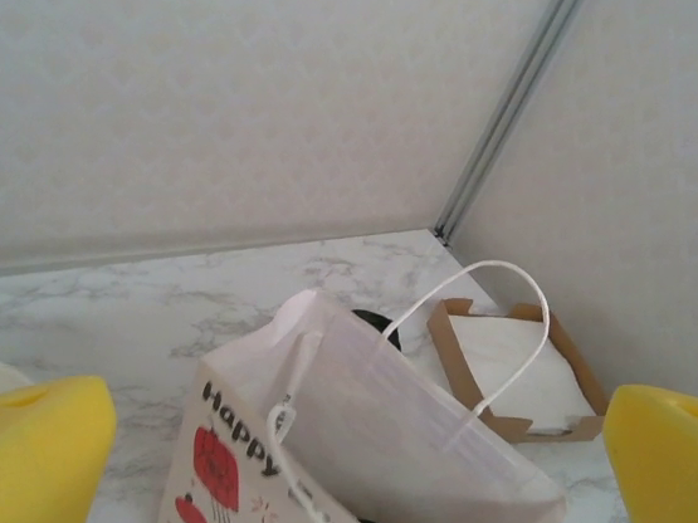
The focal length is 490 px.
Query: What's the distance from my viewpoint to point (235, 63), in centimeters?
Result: Roughly 58.1 centimeters from the viewpoint.
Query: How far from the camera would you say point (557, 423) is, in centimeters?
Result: Close to 66.3 centimeters.
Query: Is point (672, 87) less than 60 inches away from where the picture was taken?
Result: Yes
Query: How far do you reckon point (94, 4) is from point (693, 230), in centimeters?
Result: They're about 77.7 centimeters apart.
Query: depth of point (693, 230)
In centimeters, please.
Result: The camera is 66.8 centimeters from point (693, 230).
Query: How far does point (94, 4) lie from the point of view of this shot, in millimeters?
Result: 470 millimeters, roughly.
